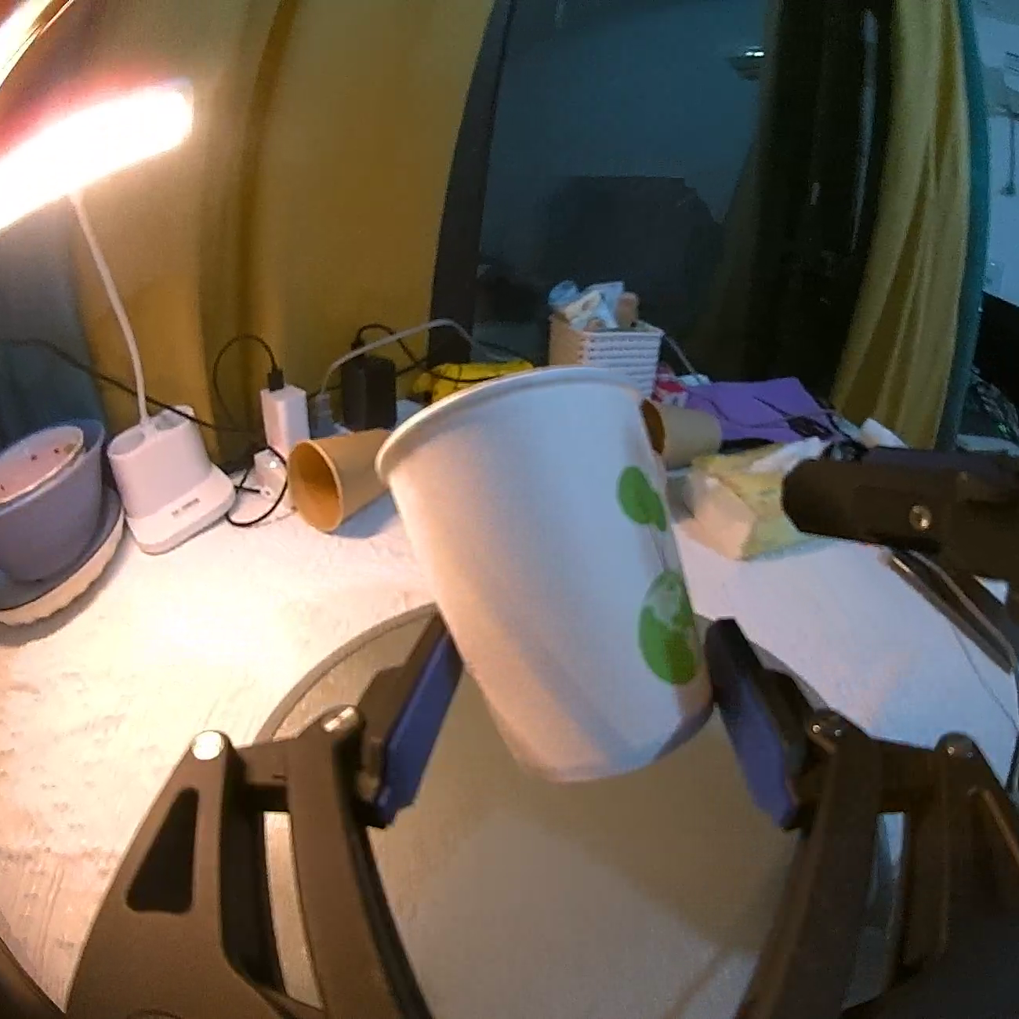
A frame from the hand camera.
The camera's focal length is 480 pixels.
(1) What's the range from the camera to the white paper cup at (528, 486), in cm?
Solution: The white paper cup at (528, 486) sits about 9.0 centimeters away.
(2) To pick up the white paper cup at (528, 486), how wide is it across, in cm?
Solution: Probably around 5.3 centimeters.
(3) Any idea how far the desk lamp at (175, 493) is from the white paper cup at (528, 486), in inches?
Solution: About 15.2 inches apart.
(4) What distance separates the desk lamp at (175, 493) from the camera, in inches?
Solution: Looks like 11.6 inches.
